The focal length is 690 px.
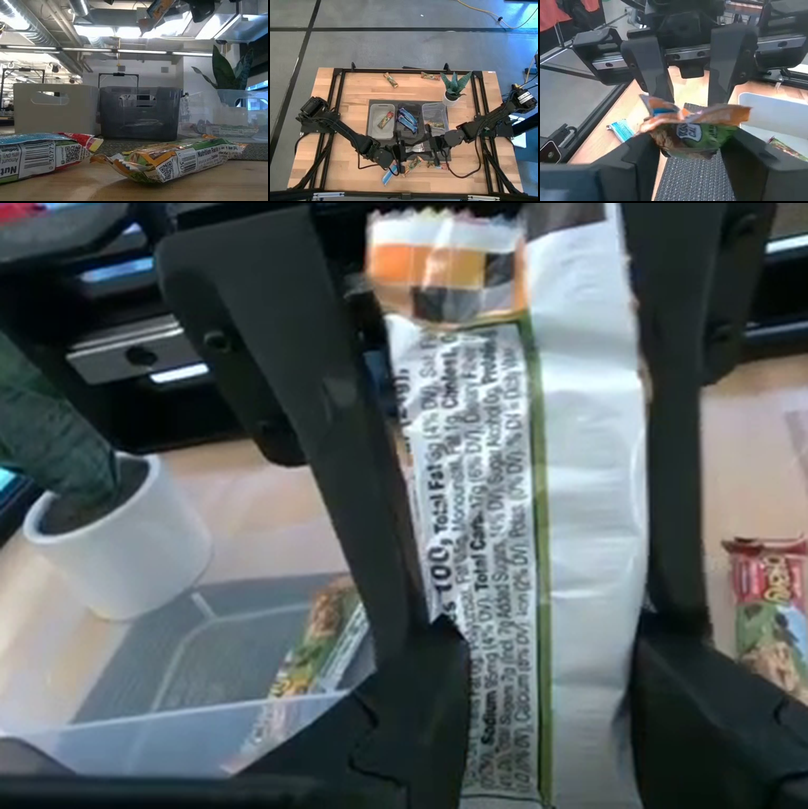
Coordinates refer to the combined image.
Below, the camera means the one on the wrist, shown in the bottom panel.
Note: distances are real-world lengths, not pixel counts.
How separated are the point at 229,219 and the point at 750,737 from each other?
0.386 ft

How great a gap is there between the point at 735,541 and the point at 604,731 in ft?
0.886

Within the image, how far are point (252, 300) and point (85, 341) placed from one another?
5.1 cm

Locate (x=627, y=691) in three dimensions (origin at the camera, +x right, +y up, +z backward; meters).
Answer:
(0.030, -0.025, -0.089)

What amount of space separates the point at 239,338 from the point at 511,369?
0.197ft

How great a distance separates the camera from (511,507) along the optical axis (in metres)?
0.090

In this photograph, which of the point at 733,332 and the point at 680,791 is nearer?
the point at 680,791

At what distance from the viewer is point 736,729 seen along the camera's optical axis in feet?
0.206

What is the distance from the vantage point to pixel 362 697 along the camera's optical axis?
0.243ft

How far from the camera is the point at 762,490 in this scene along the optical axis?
1.204 ft

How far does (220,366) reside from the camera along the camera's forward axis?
0.137 meters

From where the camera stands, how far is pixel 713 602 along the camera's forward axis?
321 millimetres

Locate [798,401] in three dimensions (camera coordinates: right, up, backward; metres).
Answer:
(0.249, 0.065, -0.414)

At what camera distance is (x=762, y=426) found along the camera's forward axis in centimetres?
40.8

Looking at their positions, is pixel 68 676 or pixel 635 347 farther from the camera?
pixel 68 676

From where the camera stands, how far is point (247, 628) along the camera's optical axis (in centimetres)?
42.0
